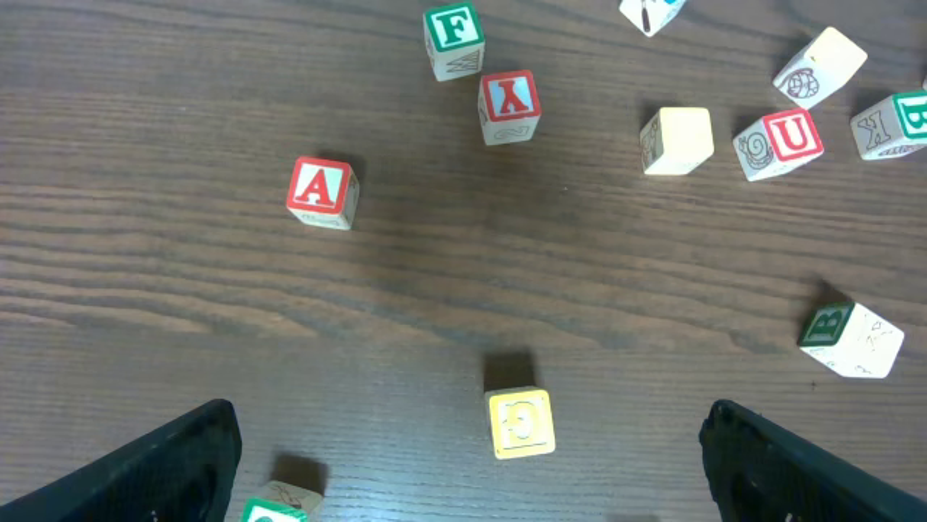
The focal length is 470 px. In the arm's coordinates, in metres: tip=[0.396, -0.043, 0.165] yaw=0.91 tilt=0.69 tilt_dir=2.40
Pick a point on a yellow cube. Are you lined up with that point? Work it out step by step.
Yellow cube: pixel (520, 422)
Where the gripper would land if lowered straight down: (444, 393)
Gap right in the picture ≈ 0.038 m
Gap up in the picture ≈ -0.013 m
Picture right, in the arm's axes = (cos(yaw), sin(yaw)) = (cos(0.91), sin(0.91)) = (0.614, 0.790)
Picture up, in the arm's axes = (-sin(yaw), cos(yaw)) = (-0.790, 0.614)
Move = gap right · picture right + gap up · picture up = 0.038 · (0.614, 0.790) + (-0.013) · (-0.790, 0.614) = (0.034, 0.022) m
Goal = tip + move = (0.396, -0.043) + (0.034, 0.022) = (0.430, -0.021) m
Distance to move = √(0.034² + 0.022²) = 0.040 m
Lined up (within 0.02 m)? 0.040 ≥ 0.02, so no
